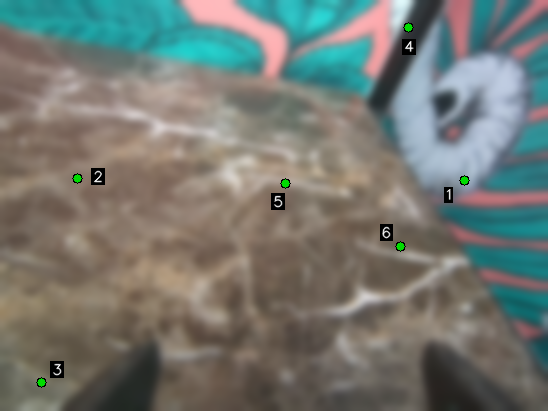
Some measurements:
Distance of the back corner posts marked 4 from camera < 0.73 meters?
yes
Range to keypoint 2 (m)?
roughly 0.212 meters
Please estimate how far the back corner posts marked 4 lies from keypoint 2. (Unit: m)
roughly 0.473 meters
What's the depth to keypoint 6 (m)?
roughly 0.244 meters
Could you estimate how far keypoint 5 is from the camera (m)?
roughly 0.261 meters
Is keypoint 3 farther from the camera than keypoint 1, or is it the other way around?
keypoint 1
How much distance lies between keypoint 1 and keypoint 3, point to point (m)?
roughly 0.419 meters
